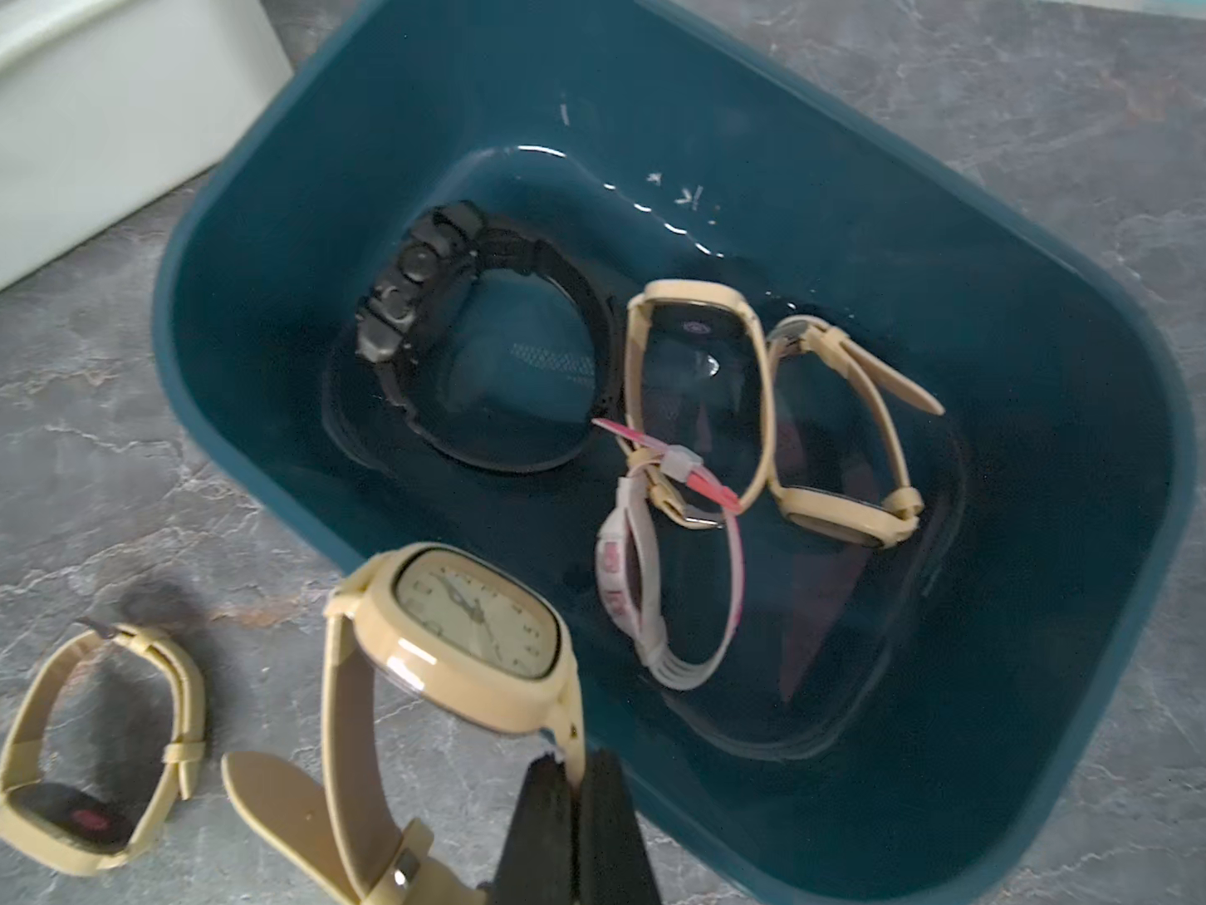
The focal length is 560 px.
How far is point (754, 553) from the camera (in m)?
0.19
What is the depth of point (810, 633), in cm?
18.6
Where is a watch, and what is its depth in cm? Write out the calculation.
Location: (57, 822)
Edge pixels: (21, 707), (192, 793)
Span in pixels = √((192 − 21)² + (793 − 707)²) = 191 px
True span ≈ 5.4 cm
Depth = focal length × true span / span in pixels = 560 × 5.4 / 191 = 15.8 cm
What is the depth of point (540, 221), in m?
0.21
